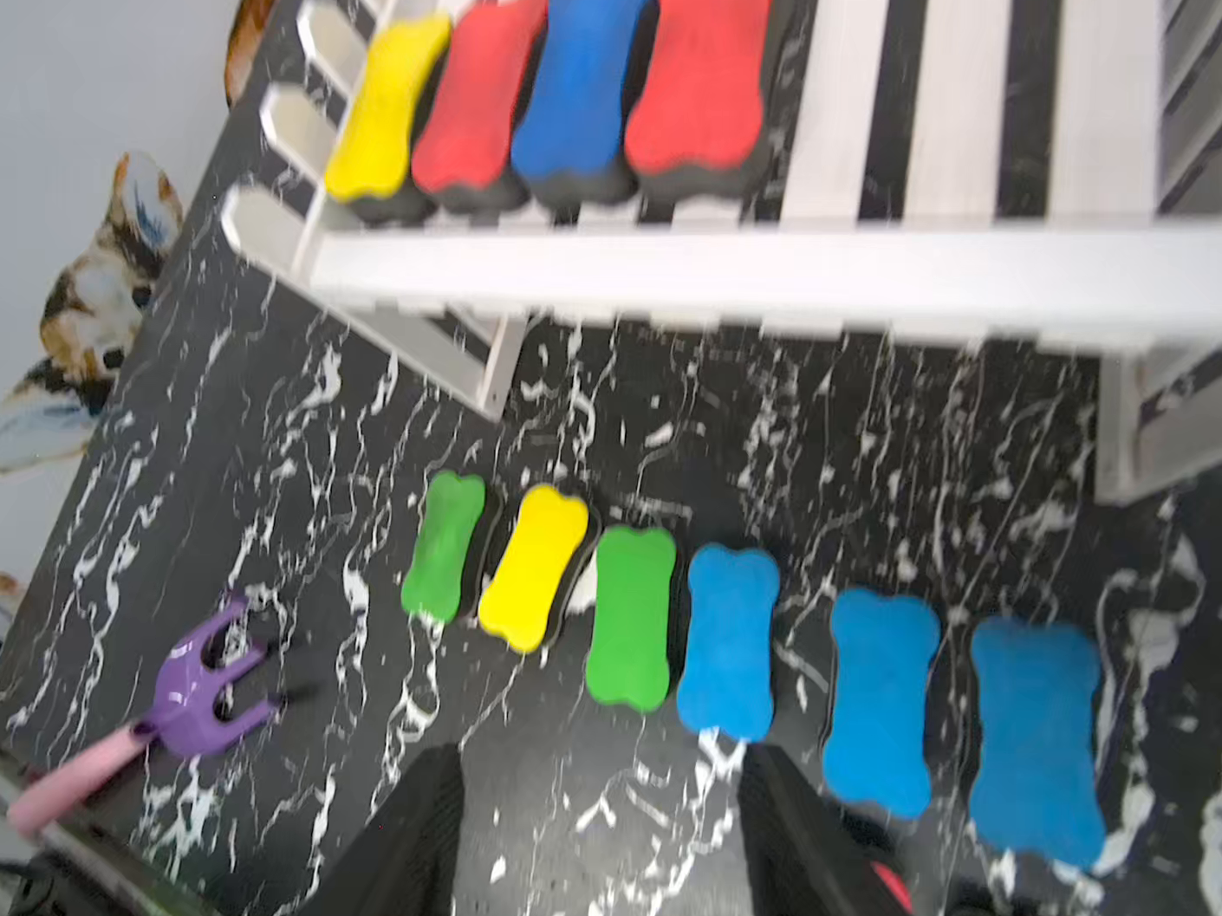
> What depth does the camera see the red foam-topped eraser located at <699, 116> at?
The red foam-topped eraser located at <699, 116> sits about 15.5 cm away.
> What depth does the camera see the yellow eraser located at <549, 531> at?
The yellow eraser located at <549, 531> sits about 29.0 cm away.
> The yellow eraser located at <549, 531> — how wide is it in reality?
Roughly 3.3 cm.
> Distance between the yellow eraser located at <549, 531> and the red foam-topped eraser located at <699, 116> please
19.0 cm or so.
